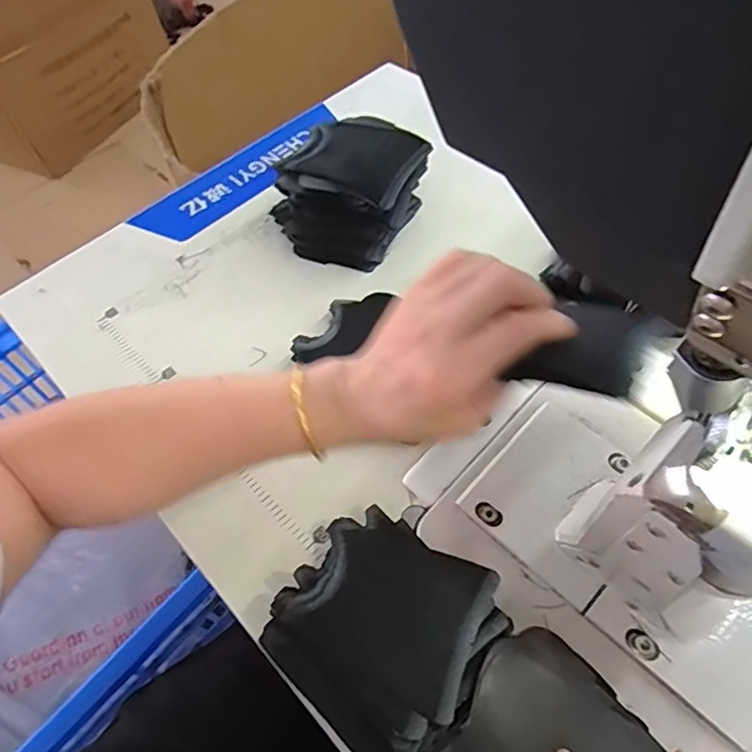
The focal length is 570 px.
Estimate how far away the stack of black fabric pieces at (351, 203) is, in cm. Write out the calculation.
Opposite edges: (274, 168), (427, 168)
Physical size: about 14.3 cm
Size in the image = 427 - 274 = 153 px
Distance from the camera = focal length * physical size / size in the image = 570 * 14.3 / 153 = 53.3 cm
